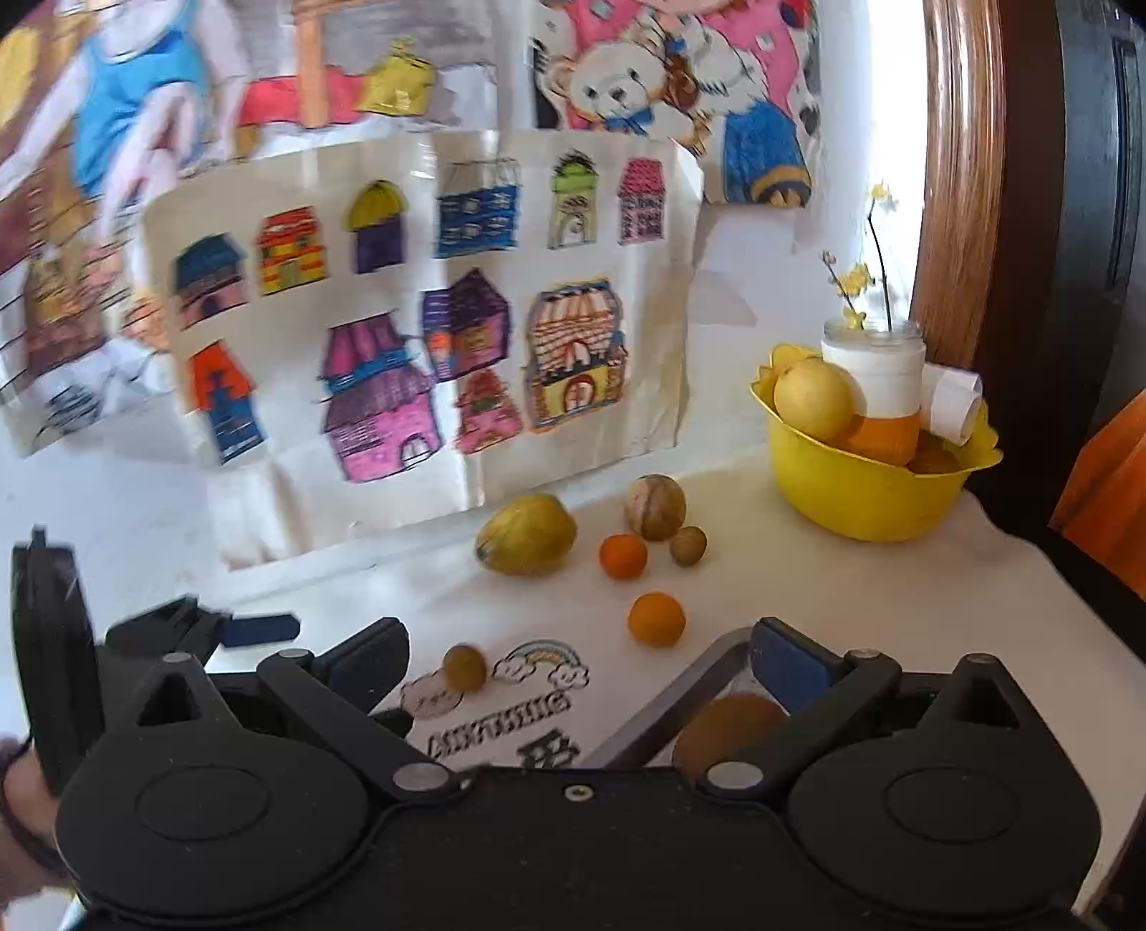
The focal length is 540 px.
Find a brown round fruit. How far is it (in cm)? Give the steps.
Location: (654, 502)
Opposite edges: (655, 475), (655, 541)
Size in pixels = 541 - 475 = 66 px
Real size ≈ 5.0 cm
Distance = focal length × real size / size in pixels = 540 × 5.0 / 66 = 40.9 cm
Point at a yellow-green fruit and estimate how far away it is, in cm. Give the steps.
Location: (531, 535)
Opposite edges: (489, 568), (565, 510)
Size in pixels = √((565 - 489)² + (568 - 510)²) = 96 px
Real size ≈ 6.6 cm
Distance = focal length × real size / size in pixels = 540 × 6.6 / 96 = 37.1 cm
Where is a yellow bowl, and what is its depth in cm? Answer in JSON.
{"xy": [865, 499], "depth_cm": 34.6}
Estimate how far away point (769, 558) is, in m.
0.39
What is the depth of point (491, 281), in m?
0.32
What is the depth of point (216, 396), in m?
0.28
